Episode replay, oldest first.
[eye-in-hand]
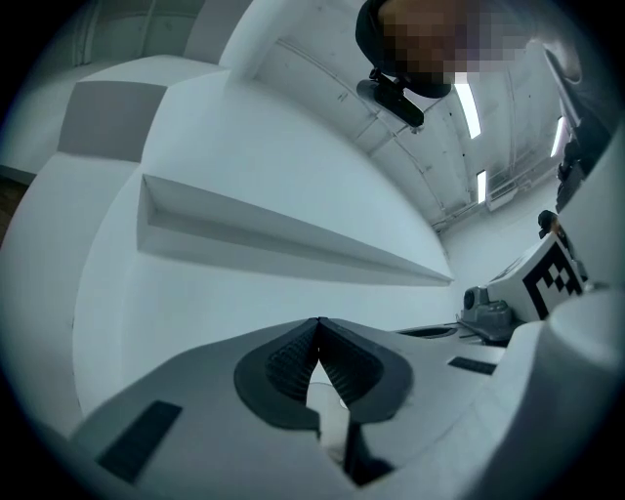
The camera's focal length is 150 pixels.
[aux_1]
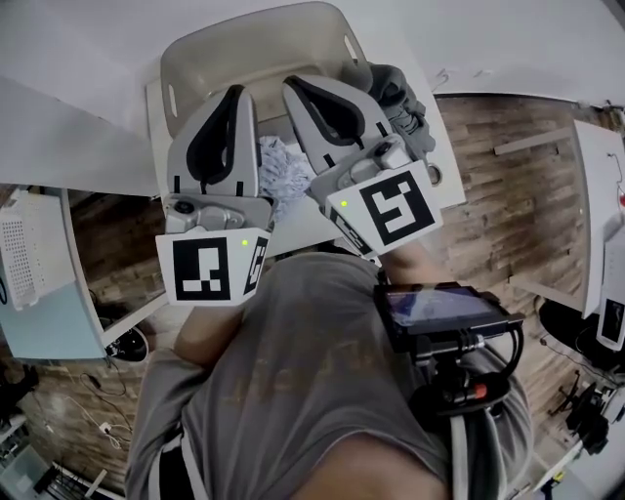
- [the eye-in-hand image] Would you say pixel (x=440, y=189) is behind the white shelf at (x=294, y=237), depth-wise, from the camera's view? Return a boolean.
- True
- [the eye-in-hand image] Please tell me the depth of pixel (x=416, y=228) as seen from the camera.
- About 154.4 cm.
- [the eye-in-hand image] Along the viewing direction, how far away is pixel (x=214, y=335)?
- About 31.4 cm.
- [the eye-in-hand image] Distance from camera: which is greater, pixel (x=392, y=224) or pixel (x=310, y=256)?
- Pixel (x=392, y=224).
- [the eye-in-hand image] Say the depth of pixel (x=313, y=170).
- About 63.8 cm.
